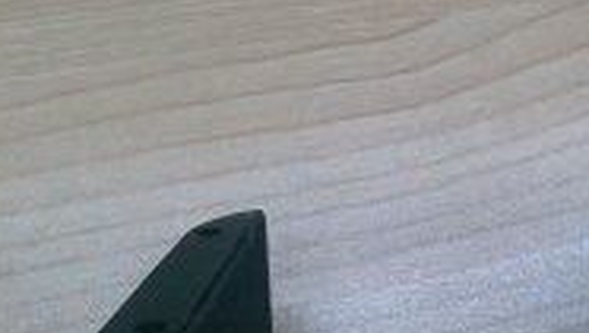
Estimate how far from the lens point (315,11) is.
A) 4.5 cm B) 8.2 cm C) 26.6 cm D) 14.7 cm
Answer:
D) 14.7 cm
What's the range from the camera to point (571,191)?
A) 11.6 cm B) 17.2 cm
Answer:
A) 11.6 cm
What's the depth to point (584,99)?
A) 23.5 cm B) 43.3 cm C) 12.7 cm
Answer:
C) 12.7 cm
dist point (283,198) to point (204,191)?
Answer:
1.4 cm
